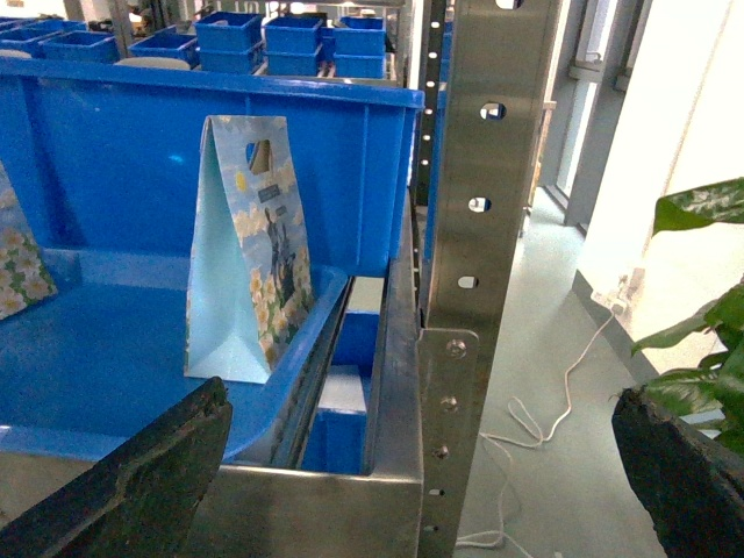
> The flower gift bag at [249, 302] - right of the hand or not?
no
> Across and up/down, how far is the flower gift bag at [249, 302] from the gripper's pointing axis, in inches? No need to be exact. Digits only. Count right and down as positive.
[-3, 3]
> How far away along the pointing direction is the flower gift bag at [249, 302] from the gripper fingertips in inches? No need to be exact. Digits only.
6
